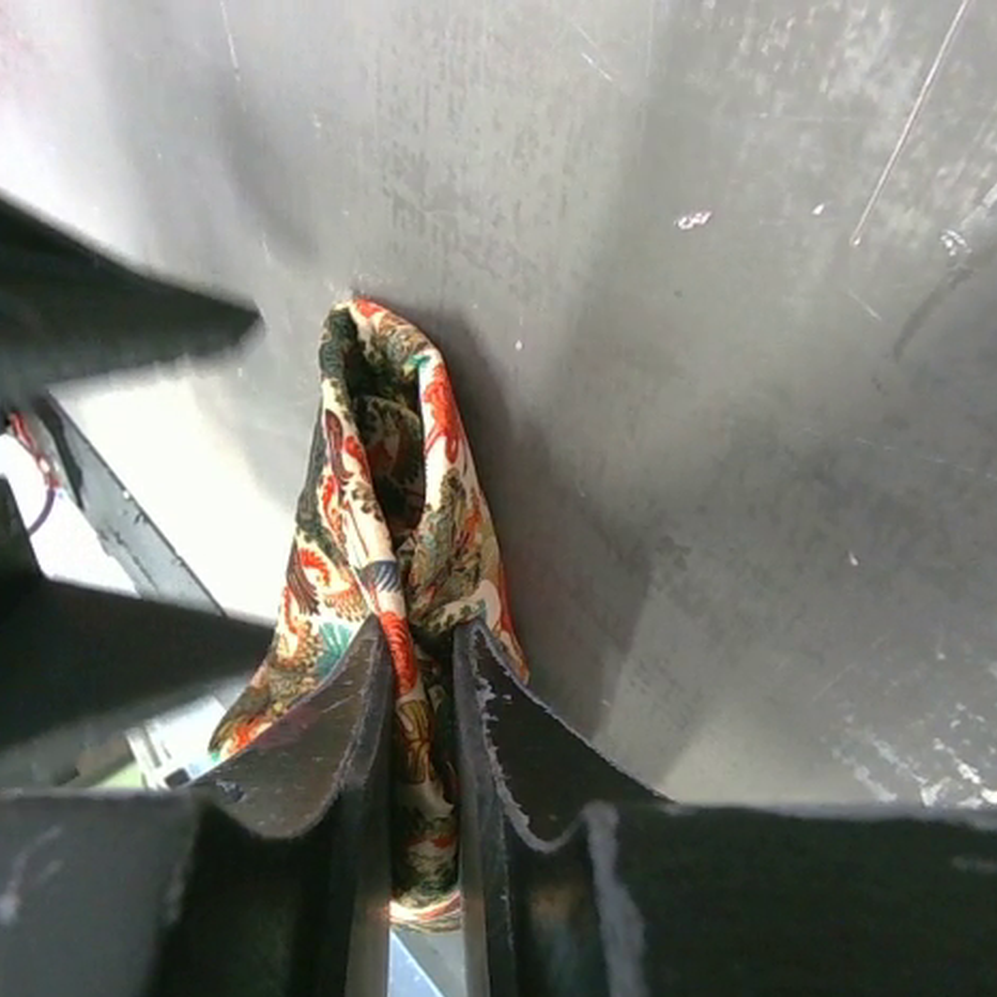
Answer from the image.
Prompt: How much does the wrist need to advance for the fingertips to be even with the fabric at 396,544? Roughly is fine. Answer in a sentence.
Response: Moving straight along its axis, the tool tip reaches the level of the fabric at 396,544 after 1 cm.

